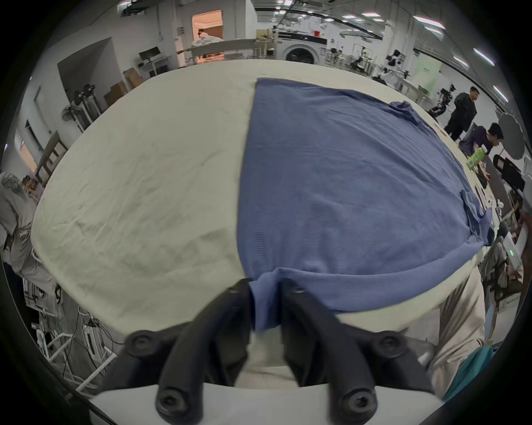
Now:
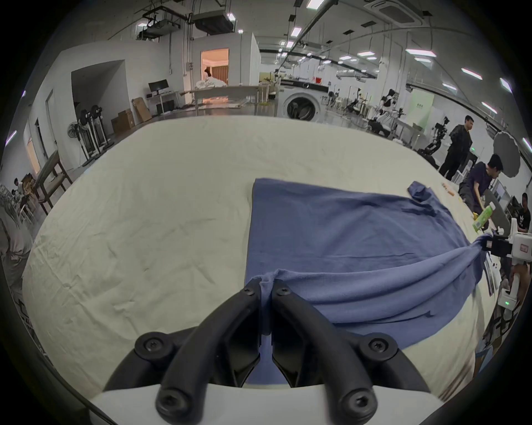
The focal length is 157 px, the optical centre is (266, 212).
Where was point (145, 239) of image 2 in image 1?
[174, 109]
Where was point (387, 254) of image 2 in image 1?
[364, 118]
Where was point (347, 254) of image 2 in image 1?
[328, 108]
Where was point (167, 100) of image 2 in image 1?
[160, 65]
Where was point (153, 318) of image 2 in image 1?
[178, 135]
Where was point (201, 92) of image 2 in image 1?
[198, 48]
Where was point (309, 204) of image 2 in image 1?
[299, 88]
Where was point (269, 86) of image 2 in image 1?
[267, 42]
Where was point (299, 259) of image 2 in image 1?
[291, 104]
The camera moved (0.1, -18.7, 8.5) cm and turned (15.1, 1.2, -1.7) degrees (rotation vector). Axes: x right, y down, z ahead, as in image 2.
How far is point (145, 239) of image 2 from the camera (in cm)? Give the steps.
In image 1: (174, 109)
Lens distortion: too large to triangulate
Estimated depth ≈ 19.4 cm
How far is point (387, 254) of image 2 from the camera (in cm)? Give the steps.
In image 1: (364, 118)
Lens distortion: too large to triangulate
Estimated depth ≈ 20.2 cm
